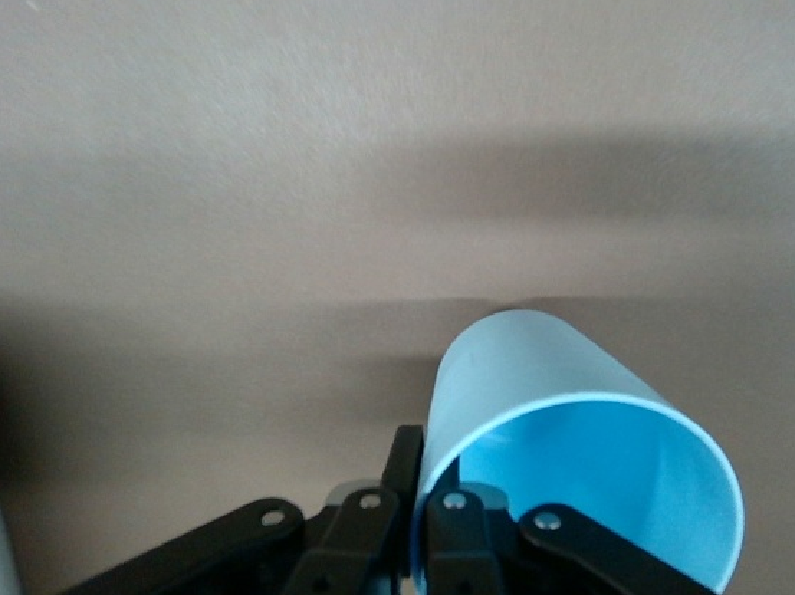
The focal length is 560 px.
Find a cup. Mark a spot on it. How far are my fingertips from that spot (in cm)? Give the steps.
Where the fingertips would meet: at (426, 479), depth ~ 16.4 cm
Cup: at (548, 421), depth ~ 21.1 cm
Forward = object depth - fingertip depth = 21.1 - 16.4 = 4.7 cm
Right of the fingertips ~ 4.3 cm
Down from the fingertips ~ -0.4 cm
Straight-line distance = sqrt(forward**2 + right**2 + down**2) = sqrt(4.7**2 + 4.3**2 + (-0.4)**2) = 6.4 cm
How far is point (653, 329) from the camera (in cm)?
21.5
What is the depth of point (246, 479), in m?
0.236
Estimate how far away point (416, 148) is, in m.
0.202
